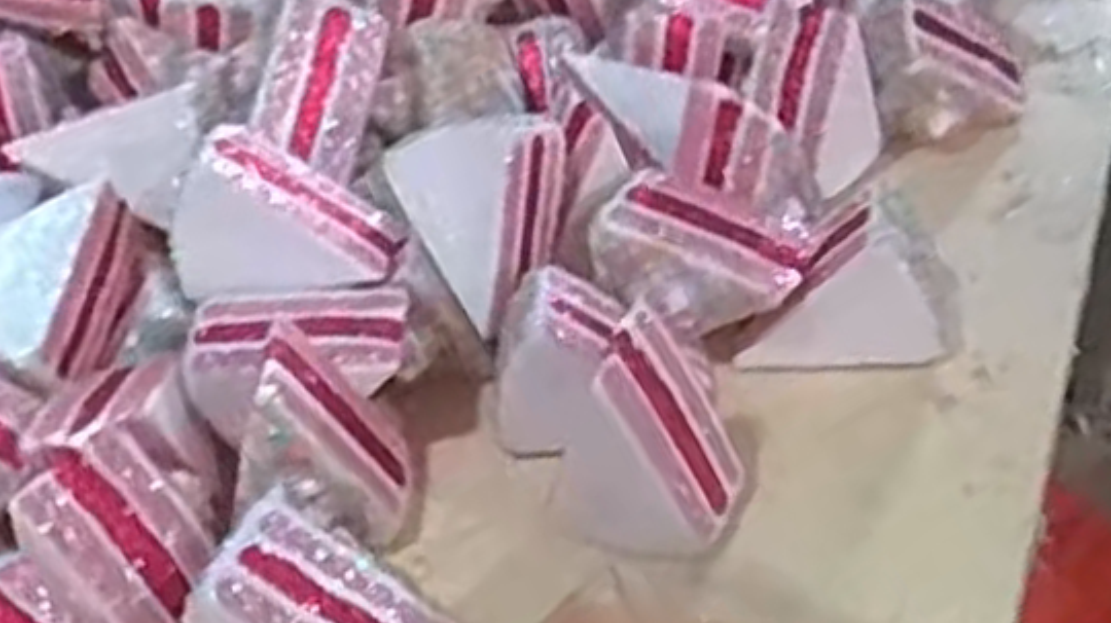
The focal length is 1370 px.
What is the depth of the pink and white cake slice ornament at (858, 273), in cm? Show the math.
Opposite edges: (738, 346), (955, 345)
True size ≈ 9.3 cm
Size in the image = √((955 - 738)² + (346 - 345)²) = 217 px
Depth = focal length × true size / size in the image = 1370 × 9.3 / 217 = 58.7 cm
